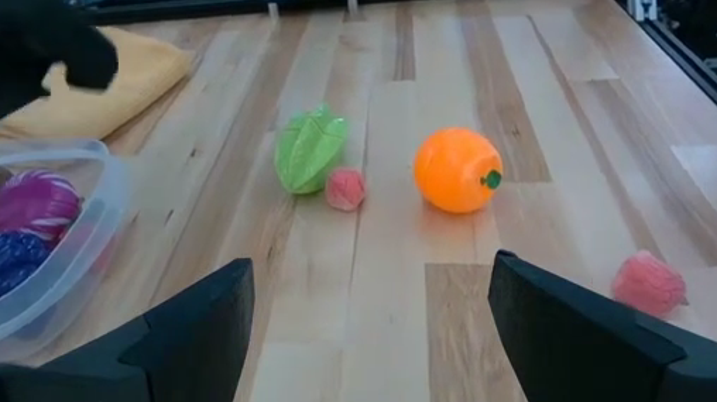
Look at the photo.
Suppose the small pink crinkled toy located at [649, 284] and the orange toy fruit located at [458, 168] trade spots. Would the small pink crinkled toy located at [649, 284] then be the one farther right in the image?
no
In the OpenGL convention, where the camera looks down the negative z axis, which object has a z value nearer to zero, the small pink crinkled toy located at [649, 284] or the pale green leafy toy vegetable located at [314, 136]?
the small pink crinkled toy
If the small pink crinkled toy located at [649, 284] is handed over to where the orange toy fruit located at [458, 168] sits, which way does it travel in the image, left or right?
left
